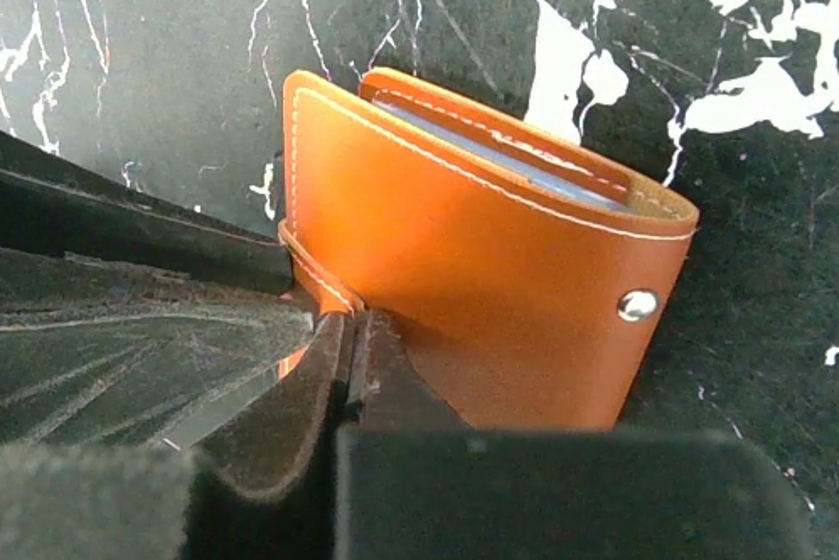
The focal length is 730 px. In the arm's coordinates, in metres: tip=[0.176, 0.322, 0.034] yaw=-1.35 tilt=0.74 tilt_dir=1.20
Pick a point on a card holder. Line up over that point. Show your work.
Card holder: at (465, 225)
Going straight down, the gripper lands at: (418, 281)
Gap right in the picture ≈ 0.022 m
Gap up in the picture ≈ 0.028 m
Picture right, in the arm's axes = (cos(yaw), sin(yaw)) = (cos(-1.35), sin(-1.35)) = (0.219, -0.976)
Picture up, in the arm's axes = (-sin(yaw), cos(yaw)) = (0.976, 0.219)
Move = gap right × picture right + gap up × picture up = 0.022 × (0.219, -0.976) + 0.028 × (0.976, 0.219) = (0.032, -0.015) m
Goal = tip + move = (0.176, 0.322) + (0.032, -0.015) = (0.208, 0.307) m
Length of the move = √(0.032² + (-0.015)²) = 0.035 m
Lined up to begin with (within 0.02 m)? 0.035 ≥ 0.02, so no
